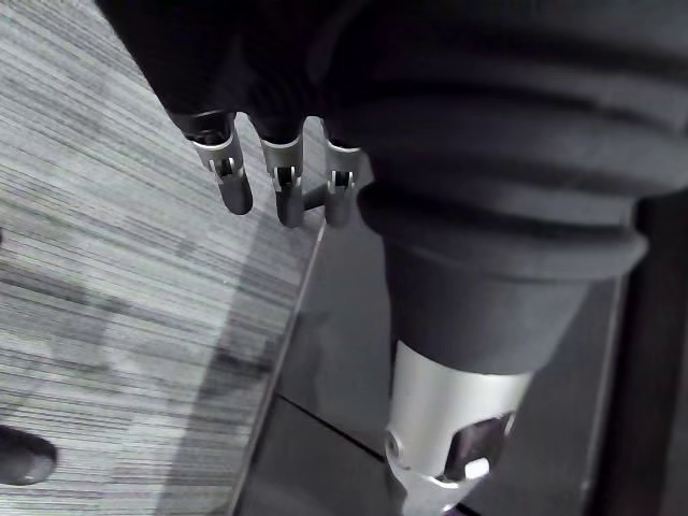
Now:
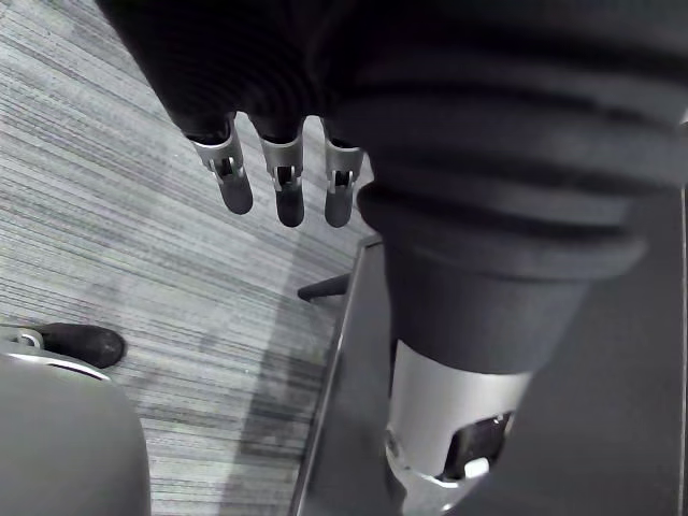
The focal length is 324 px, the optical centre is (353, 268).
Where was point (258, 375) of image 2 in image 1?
[235, 292]
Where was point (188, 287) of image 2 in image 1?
[165, 193]
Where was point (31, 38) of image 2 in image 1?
out of view
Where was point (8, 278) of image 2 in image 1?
out of view
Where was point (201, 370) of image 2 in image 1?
[177, 278]
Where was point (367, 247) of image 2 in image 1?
hidden
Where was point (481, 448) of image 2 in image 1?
on the gripper
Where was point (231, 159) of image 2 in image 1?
on the gripper
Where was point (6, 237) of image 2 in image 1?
out of view
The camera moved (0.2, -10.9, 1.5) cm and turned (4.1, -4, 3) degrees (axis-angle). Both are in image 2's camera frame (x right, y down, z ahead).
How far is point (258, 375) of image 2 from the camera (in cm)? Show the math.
Match in image 1: (235, 292)
Lens distortion: small
Corrected for the turn = (235, 292) rotated by (-4.1, 4, -3) degrees = (261, 320)
Parallax in y = 320 - 375 = -55 px
Pixels from centre = 320 - 268 = 52 px
Depth = (focal length × move down - pixels from centre × move ahead) / parallax = (324 × (-10.9) - 52 × 1.5) / (-55) = (-3531.6 - 78) / (-55) = -3609.6 / (-55) = 65.6 cm
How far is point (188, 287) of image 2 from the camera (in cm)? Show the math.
Match in image 1: (165, 193)
Lens distortion: small
Corrected for the turn = (165, 193) rotated by (-4.1, 4, -3) degrees = (193, 228)
Parallax in y = 228 - 287 = -59 px
Pixels from centre = 228 - 268 = -40 px
Depth = (focal length × move down - pixels from centre × move ahead) / parallax = (324 × (-10.9) - (-40) × 1.5) / (-59) = (-3531.6 - (-60)) / (-59) = -3471.6 / (-59) = 58.8 cm
